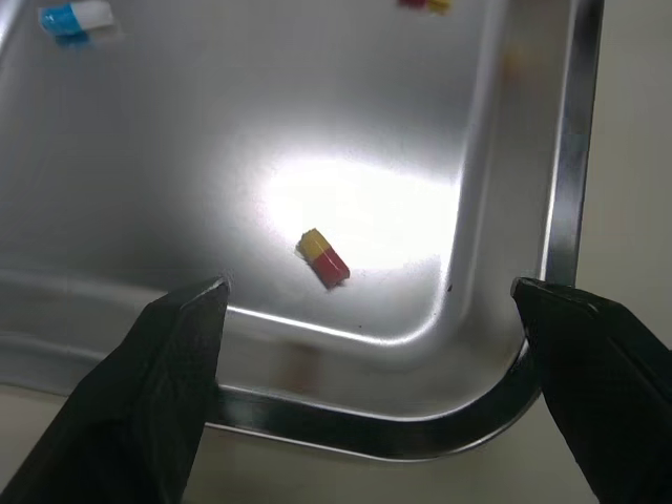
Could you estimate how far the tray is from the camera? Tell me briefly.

4.5 inches or so.

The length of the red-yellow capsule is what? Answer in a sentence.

It comes to about 0.8 inches.

